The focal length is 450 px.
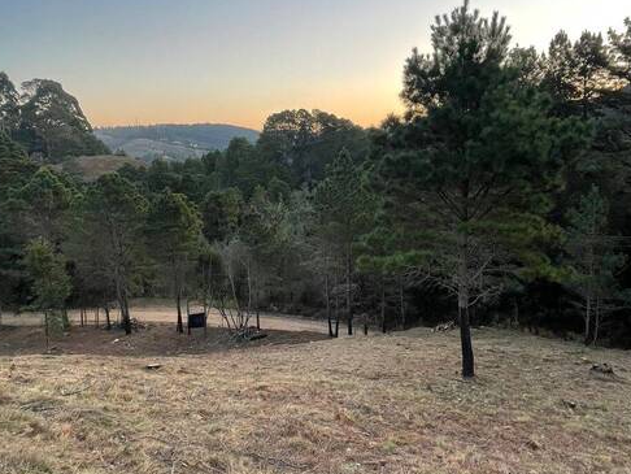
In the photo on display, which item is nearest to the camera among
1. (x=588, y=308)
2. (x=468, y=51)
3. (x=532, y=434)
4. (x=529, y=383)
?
(x=532, y=434)

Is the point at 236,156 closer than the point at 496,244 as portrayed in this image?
No

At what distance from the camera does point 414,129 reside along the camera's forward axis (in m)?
10.1

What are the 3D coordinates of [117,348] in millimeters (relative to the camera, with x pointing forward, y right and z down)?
(24501, -10157, 5722)

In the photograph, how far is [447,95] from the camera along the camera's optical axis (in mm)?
10075

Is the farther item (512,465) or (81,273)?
(81,273)

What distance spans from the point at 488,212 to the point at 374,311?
871 inches

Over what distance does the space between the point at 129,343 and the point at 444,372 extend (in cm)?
1942

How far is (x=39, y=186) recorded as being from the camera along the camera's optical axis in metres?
30.2

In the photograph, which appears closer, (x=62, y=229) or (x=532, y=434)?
(x=532, y=434)

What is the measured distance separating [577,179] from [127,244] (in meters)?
26.1

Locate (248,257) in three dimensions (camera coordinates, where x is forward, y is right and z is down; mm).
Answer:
(25891, -3719, 1133)

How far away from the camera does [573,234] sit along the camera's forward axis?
710 inches

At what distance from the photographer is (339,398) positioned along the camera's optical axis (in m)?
9.17

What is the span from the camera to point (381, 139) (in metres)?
10.9

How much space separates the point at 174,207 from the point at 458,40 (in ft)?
66.3

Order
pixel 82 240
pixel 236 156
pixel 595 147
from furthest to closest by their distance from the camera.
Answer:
pixel 236 156, pixel 82 240, pixel 595 147

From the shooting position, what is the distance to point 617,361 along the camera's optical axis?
1491cm

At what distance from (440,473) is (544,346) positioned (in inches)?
535

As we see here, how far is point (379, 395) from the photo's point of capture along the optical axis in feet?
31.4

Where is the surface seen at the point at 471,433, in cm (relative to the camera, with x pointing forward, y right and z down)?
(782, 275, 342)

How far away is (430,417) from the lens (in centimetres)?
846

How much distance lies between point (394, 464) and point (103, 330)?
91.1 ft
